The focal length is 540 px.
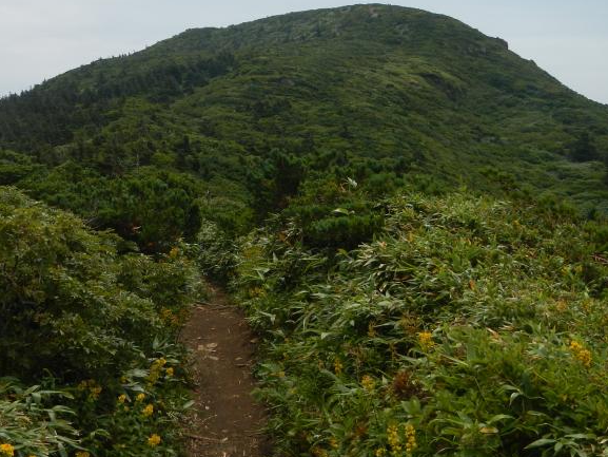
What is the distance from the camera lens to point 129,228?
10.1 m

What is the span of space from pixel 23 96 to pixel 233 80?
31.0 m

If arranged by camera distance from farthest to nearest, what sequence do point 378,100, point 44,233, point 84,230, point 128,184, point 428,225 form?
point 378,100 > point 128,184 > point 428,225 > point 84,230 > point 44,233

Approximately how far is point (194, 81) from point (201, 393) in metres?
64.1

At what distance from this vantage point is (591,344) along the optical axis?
4.54 meters

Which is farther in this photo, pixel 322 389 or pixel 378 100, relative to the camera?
pixel 378 100

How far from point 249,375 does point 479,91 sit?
77.5 m

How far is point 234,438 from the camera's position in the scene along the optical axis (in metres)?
5.50

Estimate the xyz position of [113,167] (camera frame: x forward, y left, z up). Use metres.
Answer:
(22.68, 8.28, 2.66)

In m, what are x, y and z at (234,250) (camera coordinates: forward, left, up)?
(11.94, 1.56, -0.49)

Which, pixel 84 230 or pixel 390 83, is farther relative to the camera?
pixel 390 83

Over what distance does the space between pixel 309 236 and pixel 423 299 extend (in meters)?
3.23

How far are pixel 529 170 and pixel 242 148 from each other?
26458mm

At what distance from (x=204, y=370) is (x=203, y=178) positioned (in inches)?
970

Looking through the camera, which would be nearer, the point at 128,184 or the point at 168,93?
the point at 128,184

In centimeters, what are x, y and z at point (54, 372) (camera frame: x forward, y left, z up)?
(469, 222, -127)

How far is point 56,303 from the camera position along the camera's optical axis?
4631mm

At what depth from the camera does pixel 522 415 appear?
3.51 m

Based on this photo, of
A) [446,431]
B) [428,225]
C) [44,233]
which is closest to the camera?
[446,431]

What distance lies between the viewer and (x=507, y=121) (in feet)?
220

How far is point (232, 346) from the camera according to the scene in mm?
7816

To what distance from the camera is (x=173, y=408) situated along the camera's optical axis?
551cm

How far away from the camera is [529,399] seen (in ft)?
11.8
